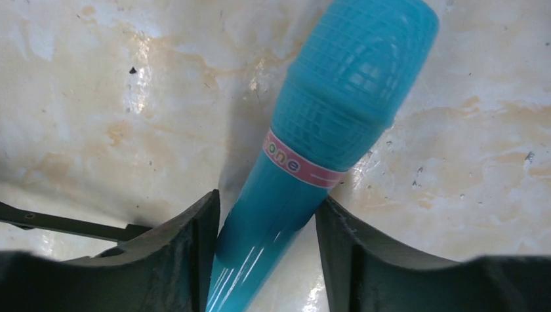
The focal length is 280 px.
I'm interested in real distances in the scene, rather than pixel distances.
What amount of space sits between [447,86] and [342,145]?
0.06 m

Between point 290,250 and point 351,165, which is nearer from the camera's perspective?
point 351,165

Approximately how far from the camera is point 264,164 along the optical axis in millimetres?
123

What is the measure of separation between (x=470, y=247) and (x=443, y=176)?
1.80 inches

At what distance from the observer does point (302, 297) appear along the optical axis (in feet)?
0.57

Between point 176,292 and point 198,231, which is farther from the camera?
point 198,231

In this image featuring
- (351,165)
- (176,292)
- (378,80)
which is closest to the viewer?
(176,292)

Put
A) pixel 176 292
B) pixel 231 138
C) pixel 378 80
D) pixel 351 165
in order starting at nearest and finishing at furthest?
1. pixel 176 292
2. pixel 378 80
3. pixel 351 165
4. pixel 231 138

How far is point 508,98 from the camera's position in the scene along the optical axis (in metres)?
0.13

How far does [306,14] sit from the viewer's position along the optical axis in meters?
0.13

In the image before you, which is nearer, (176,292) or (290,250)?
(176,292)

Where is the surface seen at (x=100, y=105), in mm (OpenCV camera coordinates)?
(-92, -27, 148)

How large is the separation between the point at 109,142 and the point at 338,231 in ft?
0.42

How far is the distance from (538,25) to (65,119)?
0.753 feet

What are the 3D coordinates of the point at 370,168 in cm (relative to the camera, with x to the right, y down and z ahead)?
(4.9, 0.7, 14.4)

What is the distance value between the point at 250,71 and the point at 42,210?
0.509ft

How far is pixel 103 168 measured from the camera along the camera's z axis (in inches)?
6.26

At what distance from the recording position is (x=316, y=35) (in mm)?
110

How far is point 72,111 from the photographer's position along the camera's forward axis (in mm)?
150

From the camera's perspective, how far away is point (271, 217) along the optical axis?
125 millimetres

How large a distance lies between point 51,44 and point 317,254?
178 millimetres

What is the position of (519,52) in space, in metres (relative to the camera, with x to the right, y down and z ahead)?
(0.106, -0.045, 0.122)

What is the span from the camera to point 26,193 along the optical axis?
0.555ft
